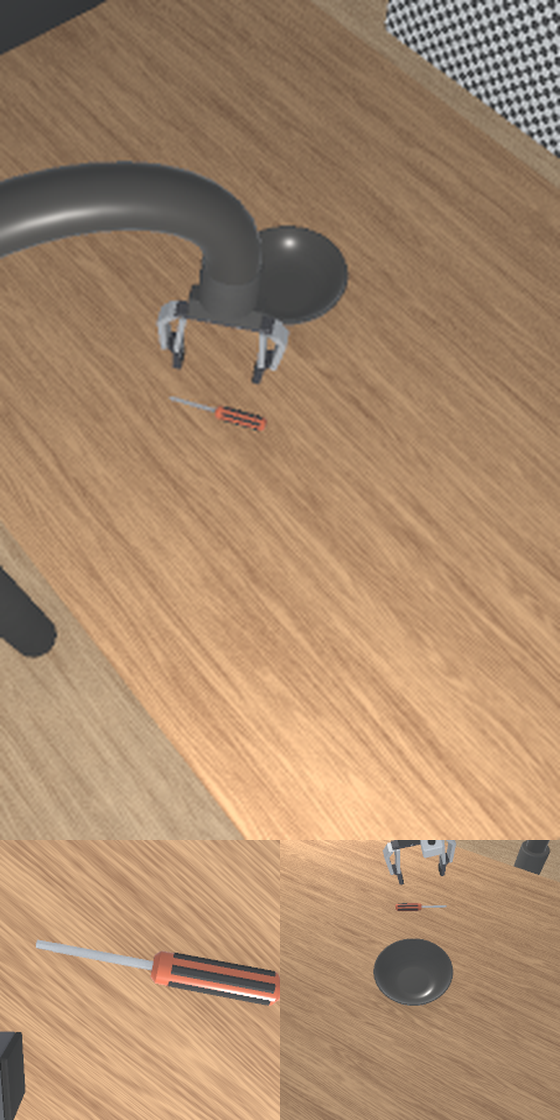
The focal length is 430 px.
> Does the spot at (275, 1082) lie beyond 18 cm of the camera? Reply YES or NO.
YES
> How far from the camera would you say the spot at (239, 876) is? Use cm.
Estimated at 22.6 cm.
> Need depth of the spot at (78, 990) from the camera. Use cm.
25.9 cm, roughly.
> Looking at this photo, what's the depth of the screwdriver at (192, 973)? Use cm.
The depth is 22.9 cm.
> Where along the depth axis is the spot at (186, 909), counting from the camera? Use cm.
Somewhere near 23.5 cm.
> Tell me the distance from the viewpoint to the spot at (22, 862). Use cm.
Roughly 23.1 cm from the viewpoint.
